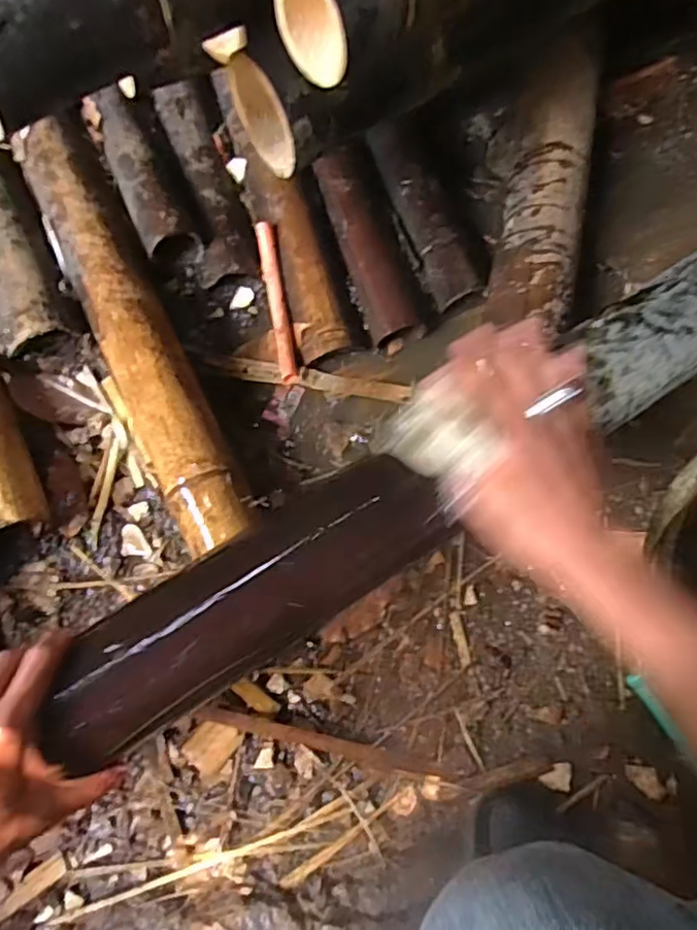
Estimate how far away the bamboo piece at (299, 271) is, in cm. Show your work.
Edges: (254, 153), (322, 357)
True size ~ 25.0 cm
Size in the image = sqrt((322 - 254)**2 + (357 - 153)**2) = 215 px
Focal length ~ 630 px
Distance = focal length * true size / size in the image = 630 * 25.0 / 215 = 73.3 cm
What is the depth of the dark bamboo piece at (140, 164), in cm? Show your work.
Edges: (106, 88), (183, 262)
True size ~ 21.9 cm
Size in the image = sqrt((183 - 106)**2 + (262 - 88)**2) = 190 px
Distance = focal length * true size / size in the image = 630 * 21.9 / 190 = 72.6 cm
